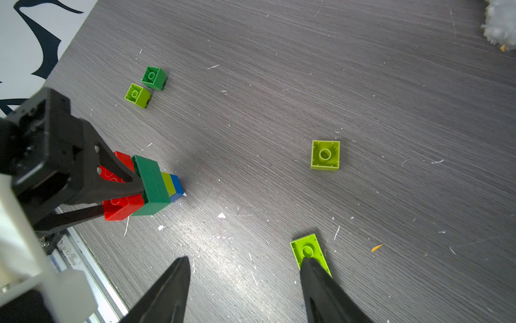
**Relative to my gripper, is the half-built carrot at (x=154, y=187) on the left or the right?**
left

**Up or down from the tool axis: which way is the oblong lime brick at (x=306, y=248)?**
down

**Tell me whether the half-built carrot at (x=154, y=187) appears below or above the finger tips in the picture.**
above

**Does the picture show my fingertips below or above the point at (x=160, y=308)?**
above

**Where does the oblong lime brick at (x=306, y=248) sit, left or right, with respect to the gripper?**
right

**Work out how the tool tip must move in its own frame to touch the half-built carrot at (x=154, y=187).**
122 mm to the left, 40 mm down, 129 mm forward

